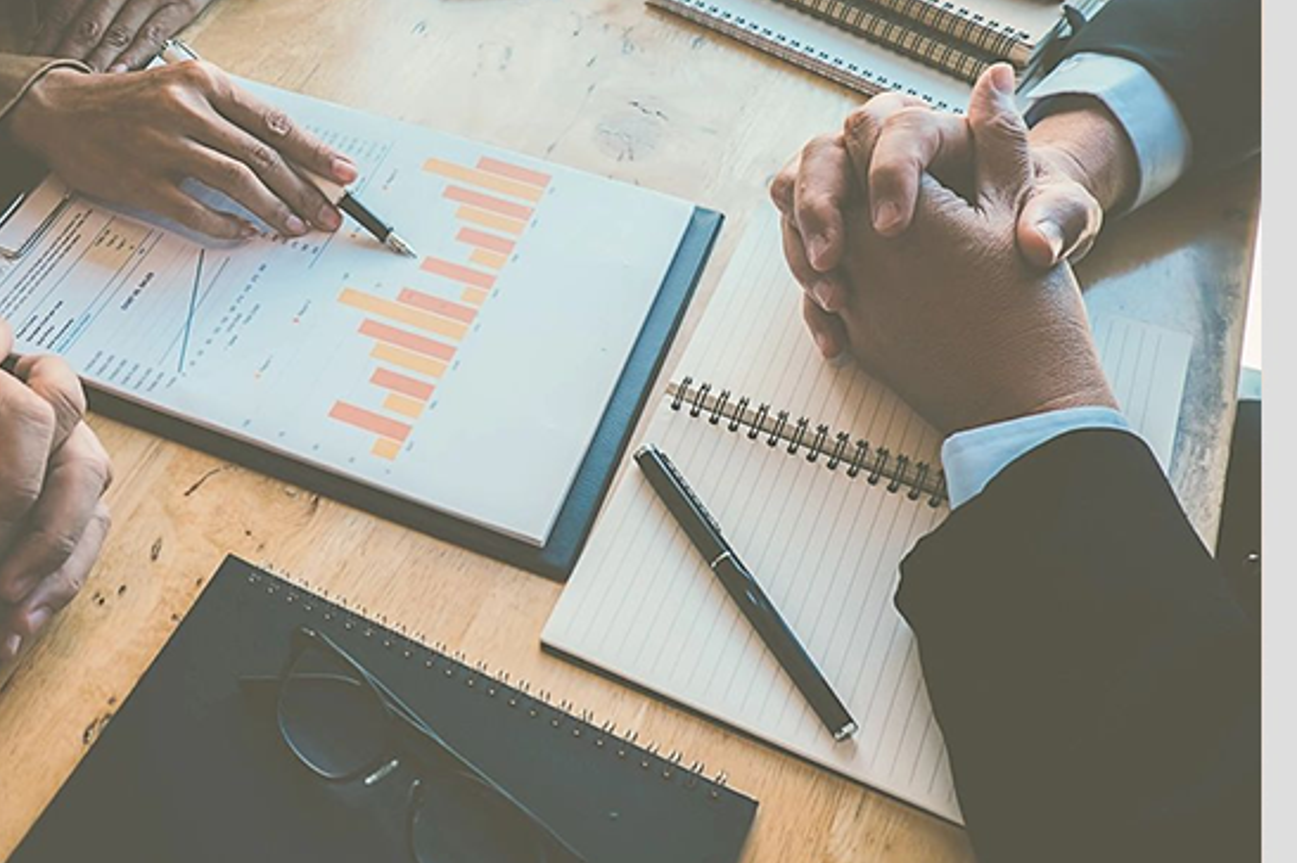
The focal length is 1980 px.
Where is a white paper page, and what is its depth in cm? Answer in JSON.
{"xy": [366, 318], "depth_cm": 83.5}
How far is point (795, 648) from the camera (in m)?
0.733
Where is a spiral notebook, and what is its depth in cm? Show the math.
Location: (347, 849)
Endpoints: (69, 785), (752, 821)
Apparent size = √((752 − 69)² + (821 − 785)²) = 684 px
Actual size ≈ 23.9 cm
Depth = focal length × actual size / apparent size = 1980 × 23.9 / 684 = 69.2 cm
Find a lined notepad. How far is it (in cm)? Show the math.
Location: (800, 529)
Endpoints: (657, 691), (1094, 321)
Apparent size = √((1094 − 657)² + (691 − 321)²) = 573 px
Actual size ≈ 22.3 cm
Depth = focal length × actual size / apparent size = 1980 × 22.3 / 573 = 77.1 cm
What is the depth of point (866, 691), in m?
0.730
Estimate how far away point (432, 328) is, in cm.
83.0
